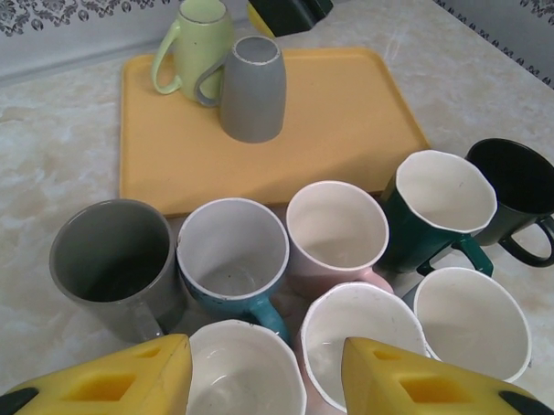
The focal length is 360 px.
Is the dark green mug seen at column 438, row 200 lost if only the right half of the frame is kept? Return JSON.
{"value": "no"}
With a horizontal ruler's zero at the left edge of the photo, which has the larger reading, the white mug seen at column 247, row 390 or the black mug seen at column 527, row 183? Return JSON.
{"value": "the black mug"}
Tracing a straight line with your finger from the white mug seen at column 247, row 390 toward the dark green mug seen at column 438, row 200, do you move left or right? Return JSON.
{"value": "right"}
